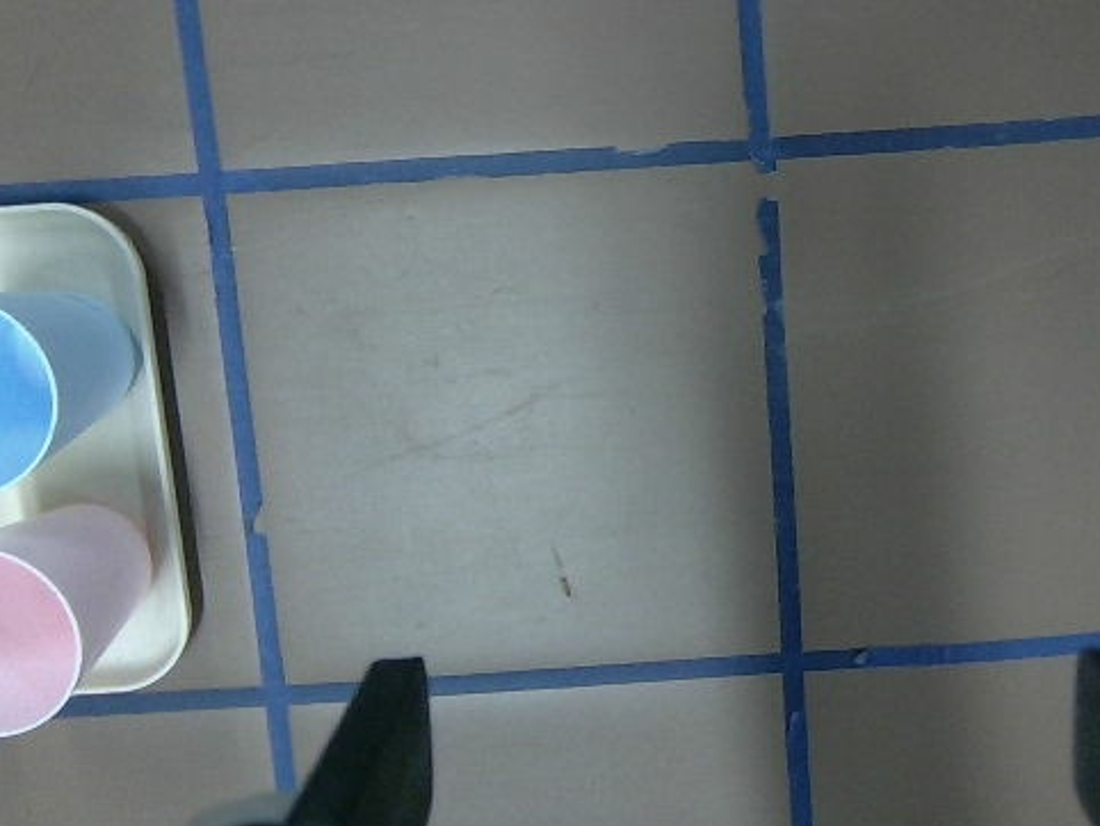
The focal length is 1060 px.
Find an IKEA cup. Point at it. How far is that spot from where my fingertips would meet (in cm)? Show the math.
Where the fingertips would meet: pixel (745, 675), depth ≈ 16.0 cm
IKEA cup: pixel (26, 366), depth ≈ 42.1 cm
Ahead = object depth - fingertip depth = 42.1 - 16.0 = 26.1 cm
Right of the fingertips ≈ -26.8 cm
Down from the fingertips ≈ -2.8 cm
Total distance = √(ahead² + right² + down²) = √(26.1² + (-26.8)² + (-2.8)²) = 37.5 cm
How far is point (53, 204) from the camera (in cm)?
45.6
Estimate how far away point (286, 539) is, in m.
0.488
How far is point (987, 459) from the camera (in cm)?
48.8
